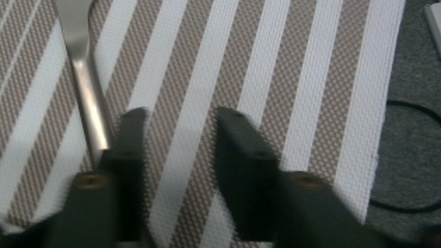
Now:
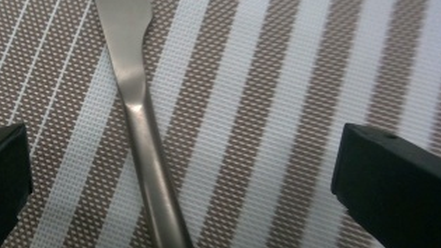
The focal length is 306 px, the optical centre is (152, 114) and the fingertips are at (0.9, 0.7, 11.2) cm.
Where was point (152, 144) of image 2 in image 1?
[94, 91]
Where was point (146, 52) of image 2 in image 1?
[91, 22]
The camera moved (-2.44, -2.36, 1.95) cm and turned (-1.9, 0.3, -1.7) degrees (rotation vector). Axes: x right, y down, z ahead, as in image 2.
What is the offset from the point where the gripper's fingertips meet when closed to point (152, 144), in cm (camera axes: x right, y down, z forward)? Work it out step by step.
Same point in image 1: (94, 91)
Lens distortion: small
Without the rotation = (94, 91) rotated by (1.9, -0.3, 1.7) degrees = (93, 79)
Disparity in y = 79 - 144 = -65 px
Pixels from centre = 79 - 114 = -35 px
Depth = (focal length · move down - pixels from centre · move ahead) / disparity = (306 · (-2.36) - (-35) · 1.95) / (-65) = (-722.16 - (-68.25)) / (-65) = -653.91 / (-65) = 10.1 cm
Right of the camera = (x - centre x) · depth / focal length = (152 - 152) · 10.1 / 306 = 0.0 cm
Down from the camera = (y - centre y) · depth / focal length = (144 - 114) · 10.1 / 306 = 1.0 cm
Offset = (right, down, depth) - fingertips = (0.0, 1.0, 10.1) - (0.9, 0.7, 11.2) = (-0.9, 0.3, -1.1) cm
Between the fingers? yes
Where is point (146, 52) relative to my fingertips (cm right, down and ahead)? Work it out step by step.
Same point in image 1: (91, 22)
Lens distortion: small
Without the rotation = (91, 22) rotated by (1.9, -0.3, 1.7) degrees = (92, 9)
Disparity in x = 92 - 146 = -54 px
Pixels from centre = 92 - 152 = -60 px
Depth = (focal length · move right - pixels from centre · move ahead) / disparity = (306 · (-2.44) - (-60) · 1.95) / (-54) = (-746.64 - (-117)) / (-54) = -629.64 / (-54) = 11.7 cm
Right of the camera = (x - centre x) · depth / focal length = (146 - 152) · 11.7 / 306 = -0.2 cm
Down from the camera = (y - centre y) · depth / focal length = (52 - 114) · 11.7 / 306 = -2.4 cm
Offset = (right, down, depth) - fingertips = (-0.2, -2.4, 11.7) - (0.9, 0.7, 11.2) = (-1.1, -3.1, 0.5) cm
Between the fingers? no
